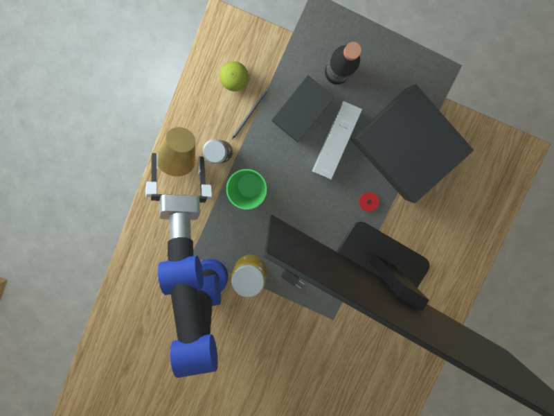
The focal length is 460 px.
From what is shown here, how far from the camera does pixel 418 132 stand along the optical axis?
1013 mm

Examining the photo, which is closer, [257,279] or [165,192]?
[257,279]

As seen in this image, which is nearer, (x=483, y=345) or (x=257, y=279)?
(x=483, y=345)

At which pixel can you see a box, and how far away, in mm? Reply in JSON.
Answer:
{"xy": [412, 144], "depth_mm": 1016}

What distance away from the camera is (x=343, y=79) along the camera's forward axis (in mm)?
1007

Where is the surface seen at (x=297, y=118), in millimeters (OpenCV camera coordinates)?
(46, -204, 1040)

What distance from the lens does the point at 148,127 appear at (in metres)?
1.771

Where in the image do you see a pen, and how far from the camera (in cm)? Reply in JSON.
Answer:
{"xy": [249, 114], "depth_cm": 108.9}

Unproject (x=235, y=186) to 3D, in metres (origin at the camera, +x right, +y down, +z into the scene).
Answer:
(-0.098, -0.050, 1.087)

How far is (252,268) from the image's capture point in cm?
103.5

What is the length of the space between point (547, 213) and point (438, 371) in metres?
0.990

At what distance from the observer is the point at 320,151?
3.584 ft

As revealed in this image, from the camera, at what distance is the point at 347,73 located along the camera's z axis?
0.946 m

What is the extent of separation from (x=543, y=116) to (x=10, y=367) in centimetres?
235.9

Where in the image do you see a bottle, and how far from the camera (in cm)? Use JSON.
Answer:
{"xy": [343, 63], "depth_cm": 91.2}

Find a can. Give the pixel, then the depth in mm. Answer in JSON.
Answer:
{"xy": [217, 151], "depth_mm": 975}

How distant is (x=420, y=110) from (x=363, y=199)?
0.244m

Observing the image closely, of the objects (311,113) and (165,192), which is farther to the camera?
(165,192)

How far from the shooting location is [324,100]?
1.035 m

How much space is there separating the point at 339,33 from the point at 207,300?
679 mm

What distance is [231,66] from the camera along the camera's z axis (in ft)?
3.373
